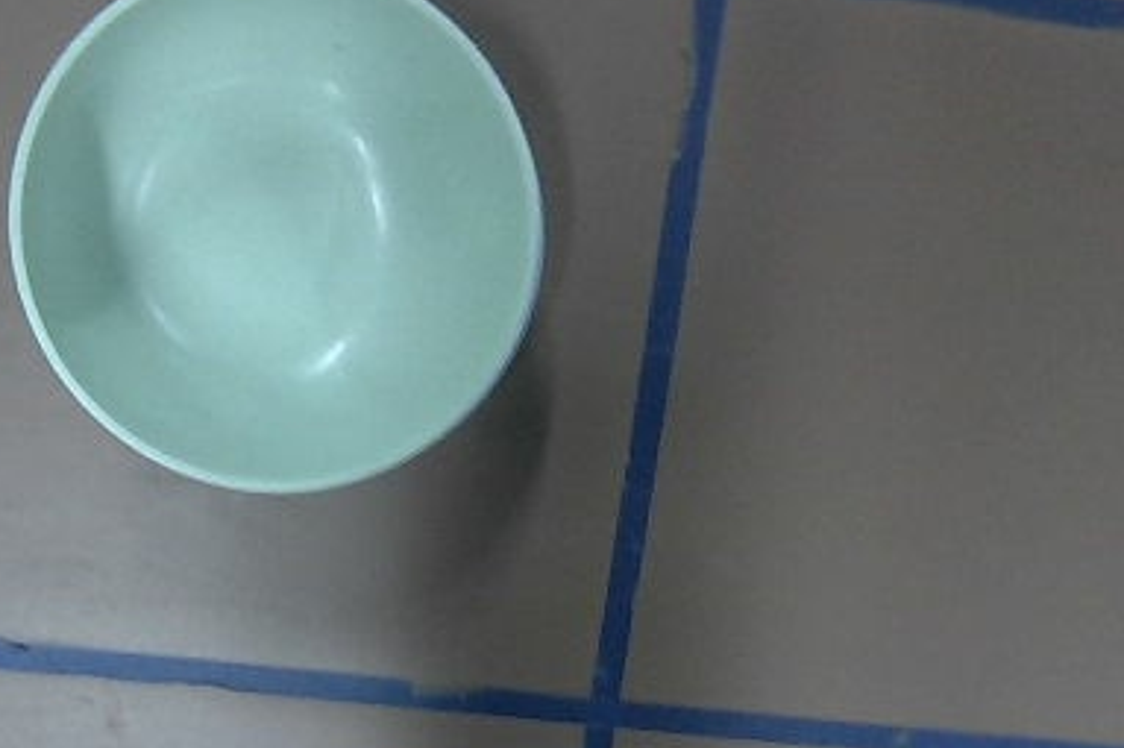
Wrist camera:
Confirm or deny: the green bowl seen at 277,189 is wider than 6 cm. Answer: yes
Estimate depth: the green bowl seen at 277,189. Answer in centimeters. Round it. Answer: about 41 cm
